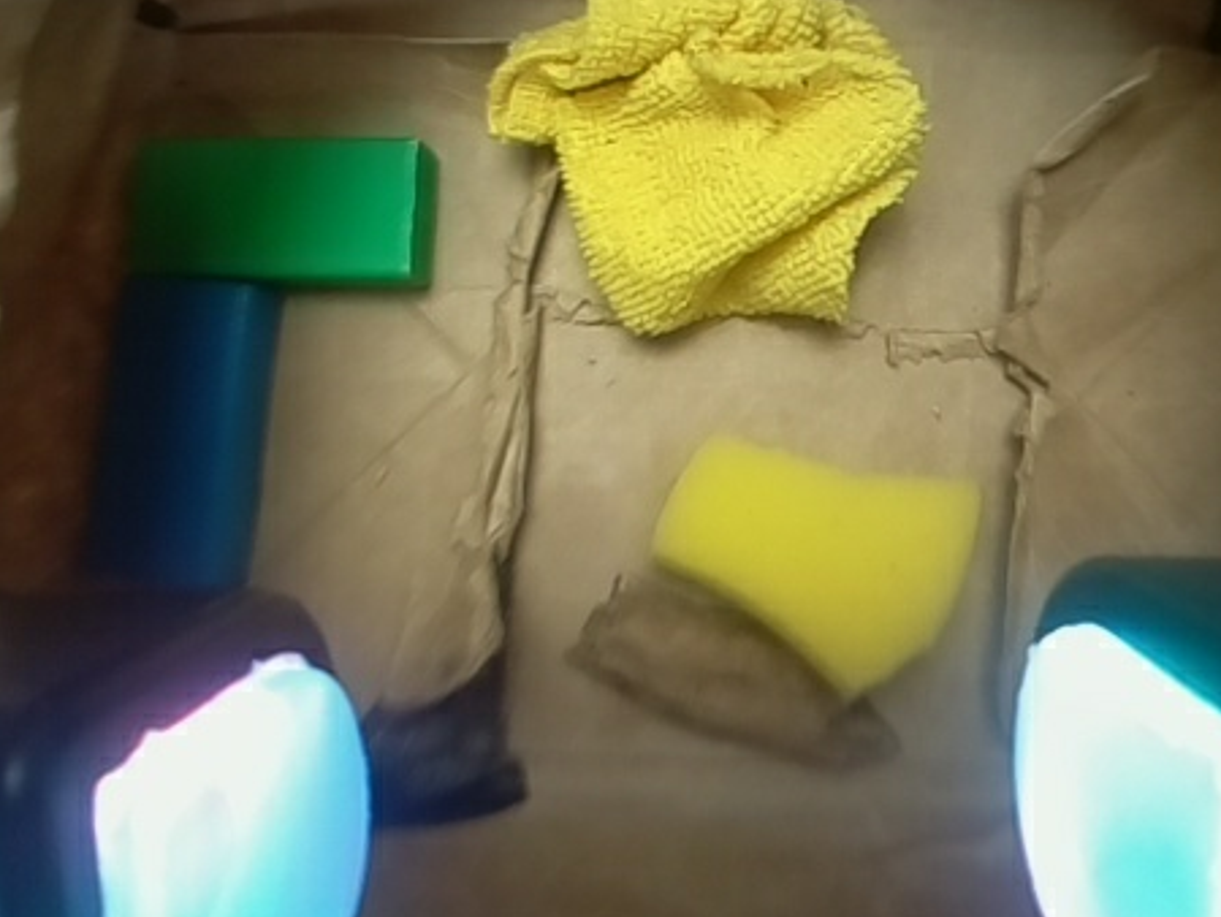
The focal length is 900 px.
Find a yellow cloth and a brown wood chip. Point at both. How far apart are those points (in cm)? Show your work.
Yellow cloth: pixel (714, 134), depth ≈ 16.4 cm
Brown wood chip: pixel (701, 663), depth ≈ 17.0 cm
Gap across the image ≈ 9.9 cm
Depth gap = 17.0 - 16.4 = 0.6 cm
Total distance = sqrt(gap across the image^2 + depth gap^2) = sqrt(9.9^2 + 0.6^2) = 9.9 cm
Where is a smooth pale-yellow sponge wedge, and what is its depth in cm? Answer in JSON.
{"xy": [823, 552], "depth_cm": 15.9}
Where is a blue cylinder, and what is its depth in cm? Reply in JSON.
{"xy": [185, 435], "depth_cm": 17.8}
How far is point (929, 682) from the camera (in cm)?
17.9
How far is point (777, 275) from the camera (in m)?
0.17
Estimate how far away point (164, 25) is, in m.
0.20
